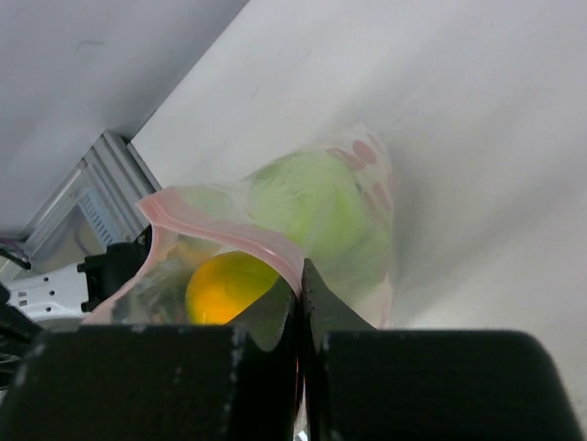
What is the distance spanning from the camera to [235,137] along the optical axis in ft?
1.850

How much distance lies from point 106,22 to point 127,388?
25.67 inches

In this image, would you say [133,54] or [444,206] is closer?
[444,206]

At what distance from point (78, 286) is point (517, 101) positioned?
1.801 feet

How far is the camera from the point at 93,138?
2.197ft

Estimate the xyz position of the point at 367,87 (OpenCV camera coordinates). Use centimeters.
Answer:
(9.7, -17.4, 49.2)

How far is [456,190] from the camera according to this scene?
0.438m

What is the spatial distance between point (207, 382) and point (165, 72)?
2.265ft

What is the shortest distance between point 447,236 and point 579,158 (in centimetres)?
15.8

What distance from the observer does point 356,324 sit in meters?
0.083

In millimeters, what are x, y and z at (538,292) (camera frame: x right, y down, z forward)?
(264, 78, 396)

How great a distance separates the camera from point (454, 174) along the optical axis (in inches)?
17.35

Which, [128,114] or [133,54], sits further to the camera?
[128,114]

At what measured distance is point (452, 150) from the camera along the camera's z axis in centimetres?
44.5

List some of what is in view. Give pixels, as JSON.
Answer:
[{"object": "pink zipper strip", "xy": [220, 229]}, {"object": "yellow-orange fruit", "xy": [226, 286]}]

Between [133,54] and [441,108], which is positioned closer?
[441,108]

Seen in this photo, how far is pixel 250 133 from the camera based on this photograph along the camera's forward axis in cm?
55.5

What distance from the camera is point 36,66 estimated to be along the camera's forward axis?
0.538m
